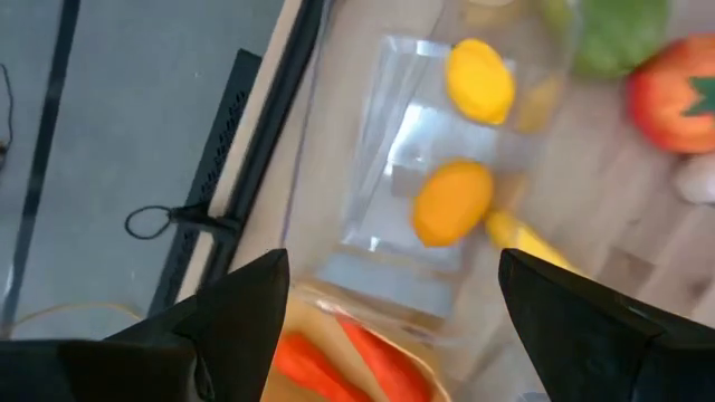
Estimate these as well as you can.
From the image, the width of the lemon @ [480, 80] is estimated at 0.058 metres.
The actual distance between the lemon @ [480, 80] and the orange @ [453, 201] is close to 0.095 metres.
